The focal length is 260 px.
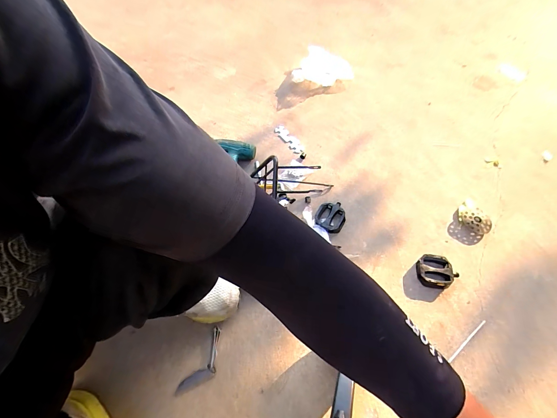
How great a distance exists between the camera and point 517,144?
0.828 m

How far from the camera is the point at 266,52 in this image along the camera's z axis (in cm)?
99.1

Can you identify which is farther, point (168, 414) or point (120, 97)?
point (168, 414)

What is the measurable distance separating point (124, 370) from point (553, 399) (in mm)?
835

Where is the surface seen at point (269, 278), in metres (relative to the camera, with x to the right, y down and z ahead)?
(-0.007, 0.056, 0.209)

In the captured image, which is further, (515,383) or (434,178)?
(434,178)

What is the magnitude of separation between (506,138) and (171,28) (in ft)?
4.251

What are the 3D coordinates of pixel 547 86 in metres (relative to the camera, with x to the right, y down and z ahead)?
(1.013, -0.462, 0.979)

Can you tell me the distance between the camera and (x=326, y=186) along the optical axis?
73.4cm

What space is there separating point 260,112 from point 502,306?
0.829m

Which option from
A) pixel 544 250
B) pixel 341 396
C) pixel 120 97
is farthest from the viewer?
pixel 544 250

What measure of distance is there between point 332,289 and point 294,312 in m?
0.039

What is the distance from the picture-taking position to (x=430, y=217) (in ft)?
2.267

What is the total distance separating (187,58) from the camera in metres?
0.971

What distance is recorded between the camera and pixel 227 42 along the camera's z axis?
1.059 meters

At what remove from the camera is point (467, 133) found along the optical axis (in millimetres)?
857

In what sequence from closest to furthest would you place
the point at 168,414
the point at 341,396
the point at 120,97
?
the point at 120,97, the point at 341,396, the point at 168,414

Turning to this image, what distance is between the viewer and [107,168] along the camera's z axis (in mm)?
141

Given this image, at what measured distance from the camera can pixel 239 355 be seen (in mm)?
534

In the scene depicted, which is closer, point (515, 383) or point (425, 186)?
point (515, 383)

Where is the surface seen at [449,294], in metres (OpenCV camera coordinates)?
(0.390, 0.196, 0.595)

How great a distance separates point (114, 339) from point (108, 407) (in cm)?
11.7

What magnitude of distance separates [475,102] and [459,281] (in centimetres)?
72.2
